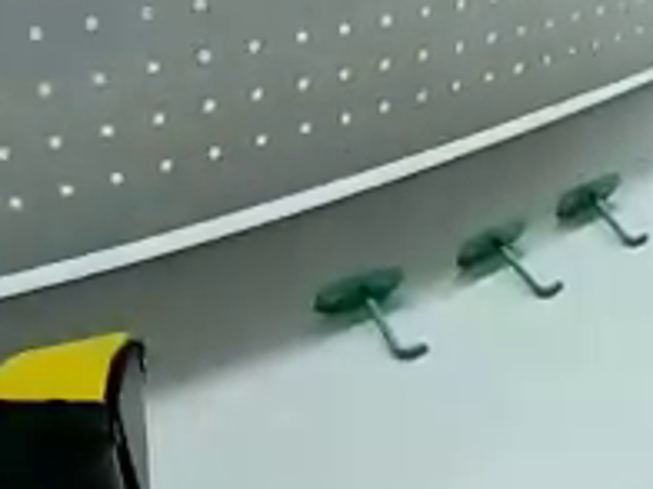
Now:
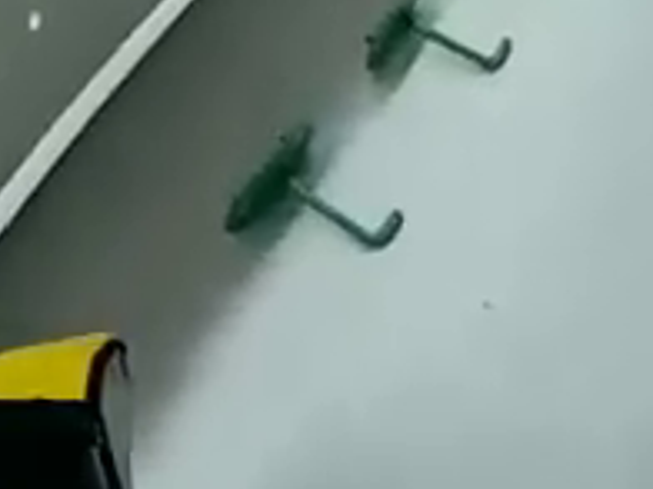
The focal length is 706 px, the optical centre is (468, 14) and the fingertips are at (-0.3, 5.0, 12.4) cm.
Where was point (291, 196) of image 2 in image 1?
[365, 309]
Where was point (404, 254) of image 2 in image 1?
[421, 373]
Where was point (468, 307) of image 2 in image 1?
[454, 425]
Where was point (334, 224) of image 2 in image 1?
[382, 336]
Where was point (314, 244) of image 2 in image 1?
[362, 341]
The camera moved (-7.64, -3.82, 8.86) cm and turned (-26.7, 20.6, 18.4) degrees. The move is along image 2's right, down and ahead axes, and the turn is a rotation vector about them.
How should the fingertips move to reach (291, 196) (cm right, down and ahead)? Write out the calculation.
In image 1: (365, 309)
Lens distortion: too large to triangulate
Estimated depth ≈ 21.5 cm
Right of the camera ≈ -5.7 cm
Down from the camera ≈ 5.8 cm
Offset = (right, down, depth) - fingertips = (-5.7, 5.8, 21.5) - (-0.3, 5.0, 12.4) = (-5.4, 0.8, 9.1) cm
Is that point where the fingertips would close? no
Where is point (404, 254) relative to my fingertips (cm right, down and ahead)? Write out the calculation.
In image 1: (421, 373)
Lens distortion: too large to triangulate
Estimated depth ≈ 20.2 cm
Right of the camera ≈ -1.9 cm
Down from the camera ≈ 7.2 cm
Offset = (right, down, depth) - fingertips = (-1.9, 7.2, 20.2) - (-0.3, 5.0, 12.4) = (-1.6, 2.2, 7.8) cm
Is that point where the fingertips would close? no
